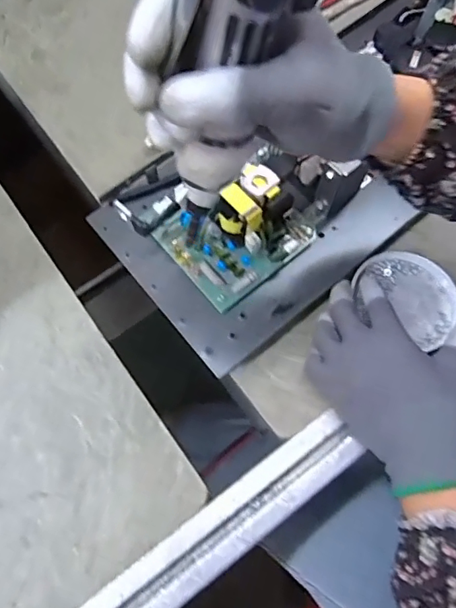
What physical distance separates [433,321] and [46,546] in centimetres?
35.6

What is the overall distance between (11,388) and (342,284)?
29.0cm

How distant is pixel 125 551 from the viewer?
377 millimetres

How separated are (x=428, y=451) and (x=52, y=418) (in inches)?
11.12

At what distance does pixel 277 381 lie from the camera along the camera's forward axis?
421 mm

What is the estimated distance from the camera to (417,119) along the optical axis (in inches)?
10.51

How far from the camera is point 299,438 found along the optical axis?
0.410 metres

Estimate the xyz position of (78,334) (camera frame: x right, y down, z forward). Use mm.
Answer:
(-134, 24, 425)

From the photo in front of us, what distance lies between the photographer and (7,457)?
1.284ft

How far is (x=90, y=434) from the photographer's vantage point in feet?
1.319

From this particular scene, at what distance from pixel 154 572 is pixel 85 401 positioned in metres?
0.136

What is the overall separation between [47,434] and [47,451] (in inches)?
0.52

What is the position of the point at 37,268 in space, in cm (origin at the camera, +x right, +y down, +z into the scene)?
(-18.3, -3.6, 44.9)

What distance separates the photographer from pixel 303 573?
544 millimetres

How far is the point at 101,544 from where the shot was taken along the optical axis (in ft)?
1.240

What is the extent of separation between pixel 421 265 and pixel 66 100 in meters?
0.397

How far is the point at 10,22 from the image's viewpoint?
21.15 inches

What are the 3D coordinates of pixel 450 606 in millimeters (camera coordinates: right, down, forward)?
(134, 186, 345)
